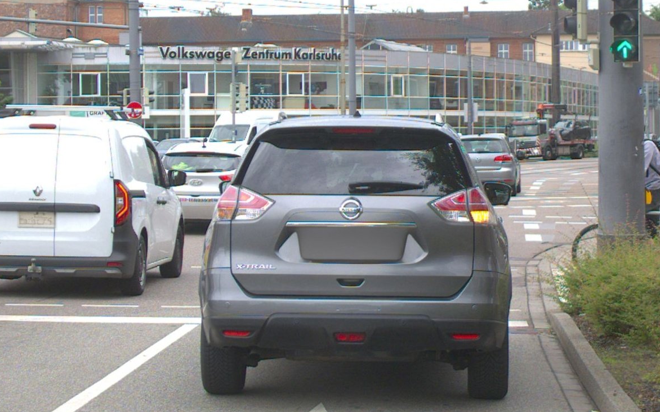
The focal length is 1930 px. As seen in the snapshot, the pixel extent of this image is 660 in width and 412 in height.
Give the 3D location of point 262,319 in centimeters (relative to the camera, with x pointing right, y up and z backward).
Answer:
(-36, -61, -1051)

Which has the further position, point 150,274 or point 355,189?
point 150,274

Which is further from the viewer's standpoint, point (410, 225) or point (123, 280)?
point (123, 280)

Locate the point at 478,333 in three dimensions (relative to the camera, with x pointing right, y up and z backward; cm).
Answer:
(80, -68, -1043)

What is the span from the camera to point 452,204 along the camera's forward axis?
10457 millimetres

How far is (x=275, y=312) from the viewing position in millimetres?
10468

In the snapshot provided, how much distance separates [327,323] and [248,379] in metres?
0.95

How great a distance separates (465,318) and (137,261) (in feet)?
26.3

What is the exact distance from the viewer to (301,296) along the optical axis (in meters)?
10.4

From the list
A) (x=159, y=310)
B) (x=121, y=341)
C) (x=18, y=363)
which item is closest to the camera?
(x=18, y=363)

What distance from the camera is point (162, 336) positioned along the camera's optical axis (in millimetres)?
15100

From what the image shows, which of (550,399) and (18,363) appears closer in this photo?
(550,399)

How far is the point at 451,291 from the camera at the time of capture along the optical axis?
34.1 ft

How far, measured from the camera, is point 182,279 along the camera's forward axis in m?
21.2

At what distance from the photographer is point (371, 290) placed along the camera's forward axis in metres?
10.4

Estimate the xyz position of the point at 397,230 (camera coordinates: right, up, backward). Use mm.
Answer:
(363, -132, -10382)

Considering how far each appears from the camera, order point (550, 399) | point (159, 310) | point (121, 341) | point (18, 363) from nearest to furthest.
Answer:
point (550, 399) < point (18, 363) < point (121, 341) < point (159, 310)

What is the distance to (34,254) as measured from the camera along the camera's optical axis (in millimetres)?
18029

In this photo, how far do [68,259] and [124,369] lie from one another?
514 cm

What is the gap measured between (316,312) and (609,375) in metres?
2.41

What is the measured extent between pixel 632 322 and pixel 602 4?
666 cm

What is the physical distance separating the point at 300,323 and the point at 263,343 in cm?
23

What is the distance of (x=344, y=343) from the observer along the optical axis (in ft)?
34.2
